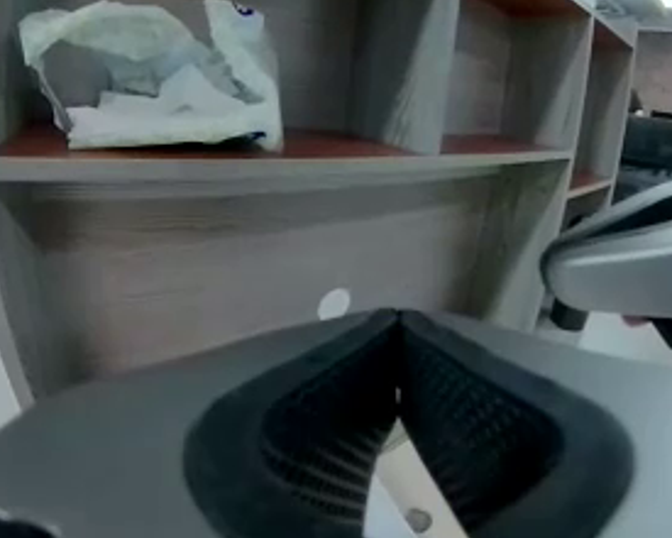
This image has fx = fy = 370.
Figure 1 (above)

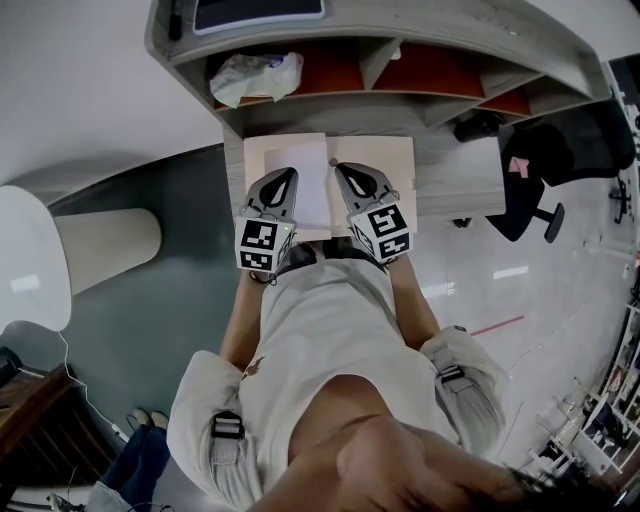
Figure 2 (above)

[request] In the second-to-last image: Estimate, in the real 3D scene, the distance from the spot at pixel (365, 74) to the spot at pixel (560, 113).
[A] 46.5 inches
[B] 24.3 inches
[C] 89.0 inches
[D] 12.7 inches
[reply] [D]
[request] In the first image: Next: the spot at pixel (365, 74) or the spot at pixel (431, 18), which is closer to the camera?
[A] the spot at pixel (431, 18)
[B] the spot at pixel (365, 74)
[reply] [A]
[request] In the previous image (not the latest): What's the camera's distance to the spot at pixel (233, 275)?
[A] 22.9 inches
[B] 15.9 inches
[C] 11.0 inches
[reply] [B]
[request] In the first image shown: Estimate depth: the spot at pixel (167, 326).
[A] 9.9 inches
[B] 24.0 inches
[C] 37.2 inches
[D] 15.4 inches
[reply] [D]
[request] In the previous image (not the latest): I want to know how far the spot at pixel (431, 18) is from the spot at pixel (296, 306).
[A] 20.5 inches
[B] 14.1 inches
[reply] [B]
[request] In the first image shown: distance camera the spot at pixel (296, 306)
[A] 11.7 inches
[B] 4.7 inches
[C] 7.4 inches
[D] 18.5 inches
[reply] [D]
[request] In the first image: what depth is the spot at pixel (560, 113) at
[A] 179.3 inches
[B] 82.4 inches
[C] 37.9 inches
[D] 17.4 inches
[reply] [D]
